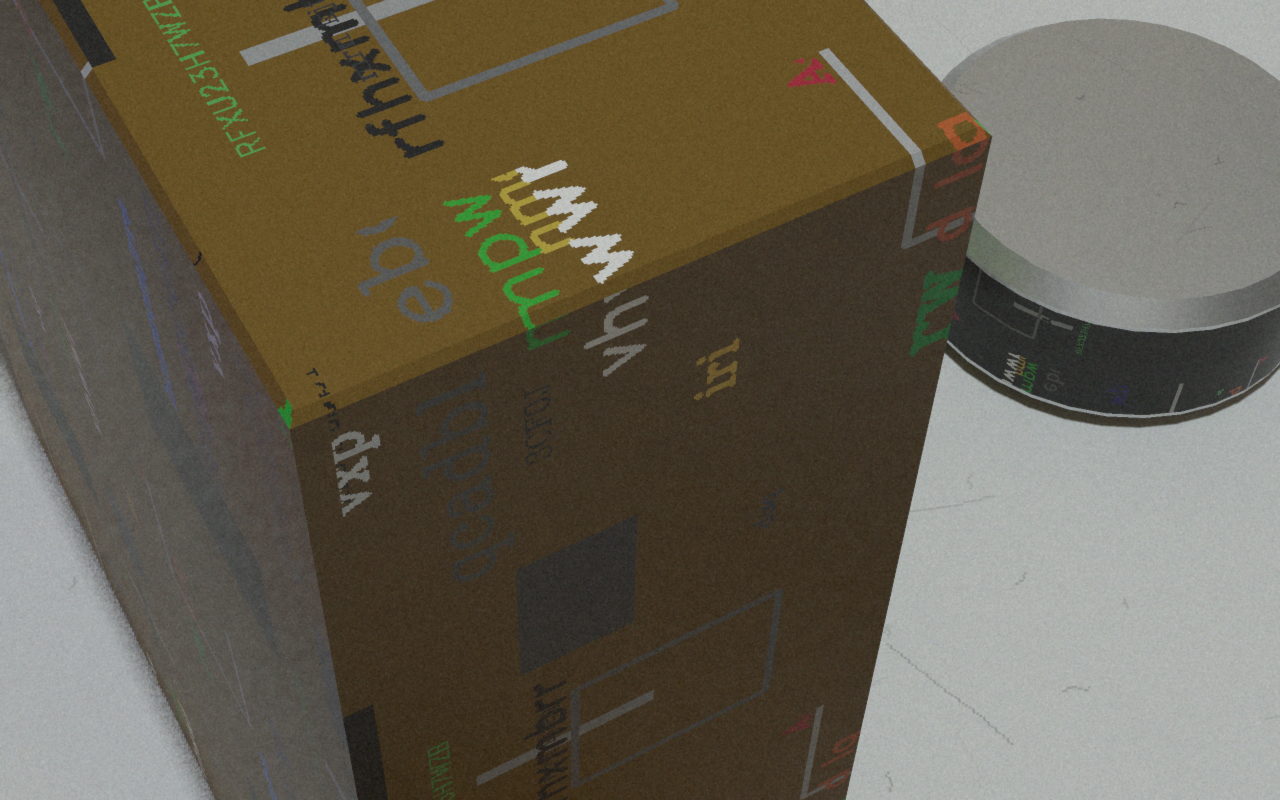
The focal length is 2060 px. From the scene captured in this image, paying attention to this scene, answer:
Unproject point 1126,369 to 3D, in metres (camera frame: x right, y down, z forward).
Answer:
(0.093, -0.006, 0.392)

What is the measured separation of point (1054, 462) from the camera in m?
0.40

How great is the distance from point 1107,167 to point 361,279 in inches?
10.88

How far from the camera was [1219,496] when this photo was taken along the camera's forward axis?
39.7 centimetres

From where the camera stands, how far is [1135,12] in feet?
1.58

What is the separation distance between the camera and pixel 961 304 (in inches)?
15.86

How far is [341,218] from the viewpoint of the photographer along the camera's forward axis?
155 millimetres

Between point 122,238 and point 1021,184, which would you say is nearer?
point 122,238

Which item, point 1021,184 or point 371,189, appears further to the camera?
point 1021,184

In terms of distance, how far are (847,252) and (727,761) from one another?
8.0cm

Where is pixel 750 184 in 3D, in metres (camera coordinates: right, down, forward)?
(0.009, -0.017, 0.159)

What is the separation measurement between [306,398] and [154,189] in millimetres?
25

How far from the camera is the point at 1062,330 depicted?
388 mm

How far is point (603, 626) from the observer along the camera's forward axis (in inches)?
7.43

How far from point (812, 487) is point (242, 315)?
0.06 m

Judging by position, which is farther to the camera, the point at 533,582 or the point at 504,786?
the point at 504,786

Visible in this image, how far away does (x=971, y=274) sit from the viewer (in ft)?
1.29
